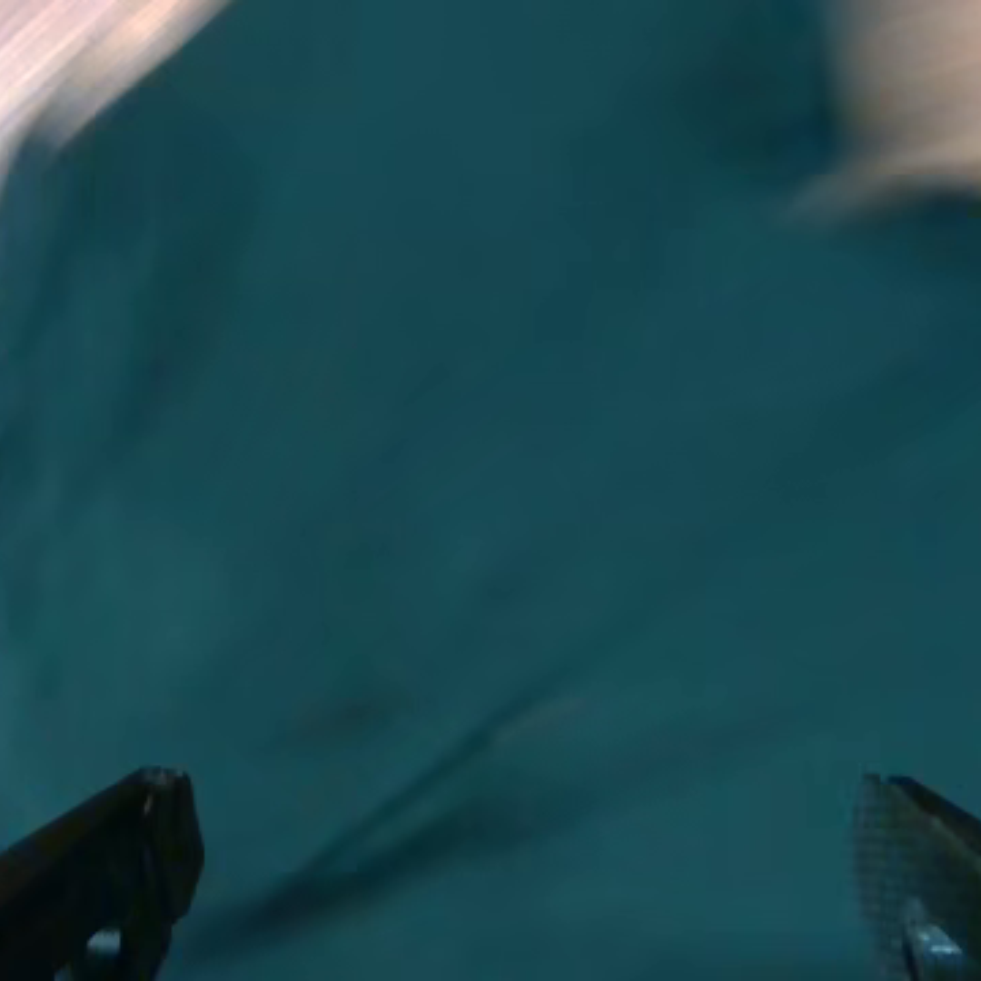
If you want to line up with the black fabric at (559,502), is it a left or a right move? right
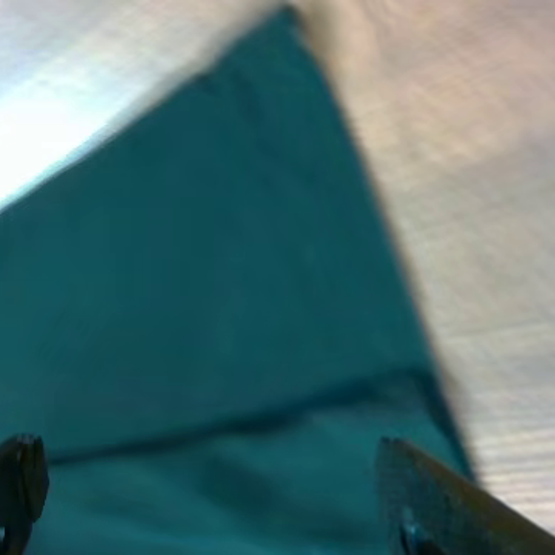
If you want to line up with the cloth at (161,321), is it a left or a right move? left
